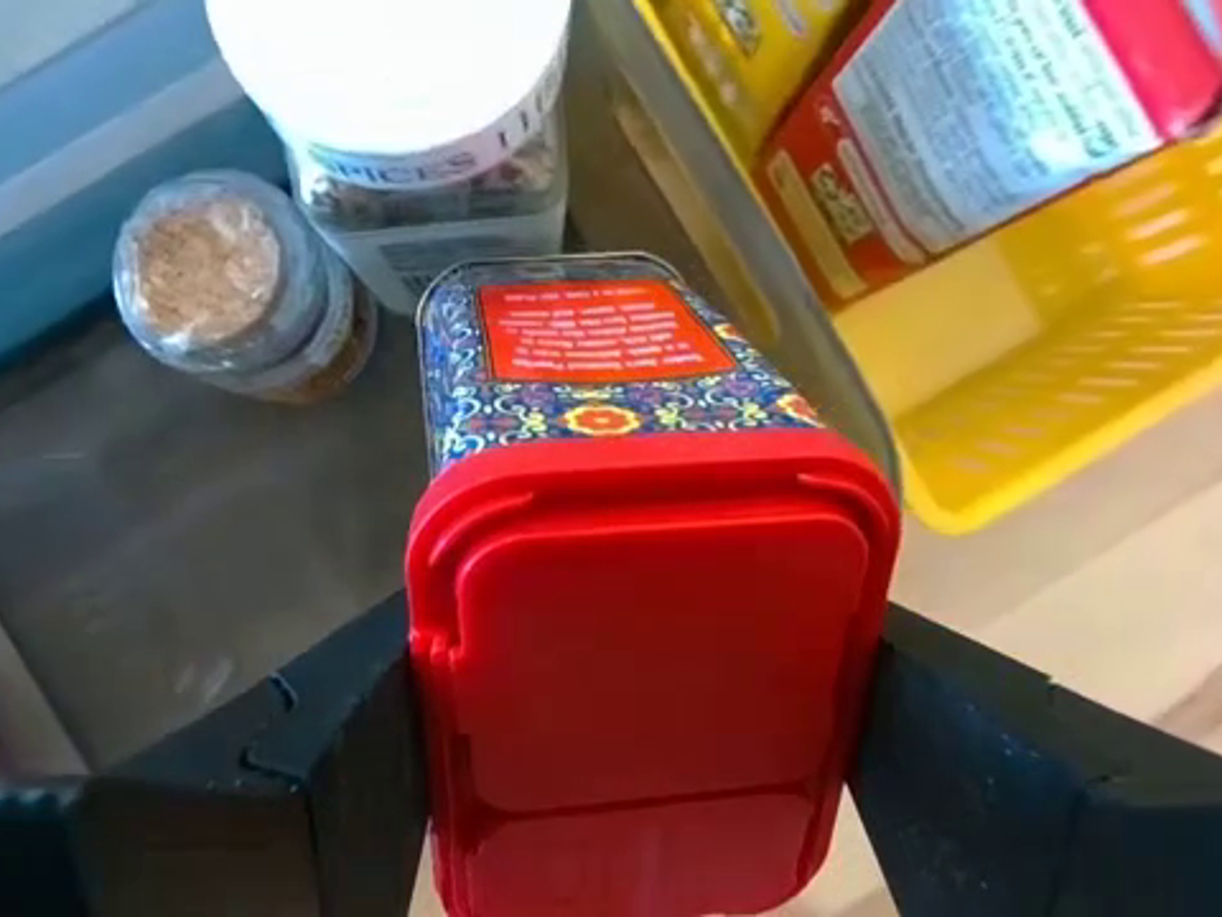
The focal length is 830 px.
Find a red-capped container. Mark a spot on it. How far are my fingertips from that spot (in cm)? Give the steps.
Where the fingertips would meet: at (636, 610), depth ≈ 11.0 cm
Red-capped container: at (650, 551), depth ≈ 7.3 cm
Ahead = object depth - fingertip depth = 7.3 - 11.0 = -3.7 cm
Right of the fingertips ≈ -0.2 cm
Down from the fingertips ≈ -1.2 cm
Distance = sqrt(ahead^2 + right^2 + down^2) = sqrt((-3.7)^2 + (-0.2)^2 + (-1.2)^2) = 3.9 cm
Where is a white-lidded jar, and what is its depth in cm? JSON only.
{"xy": [403, 87], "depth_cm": 9.7}
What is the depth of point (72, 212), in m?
0.18
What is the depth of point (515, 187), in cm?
11.5
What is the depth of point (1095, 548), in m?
0.21
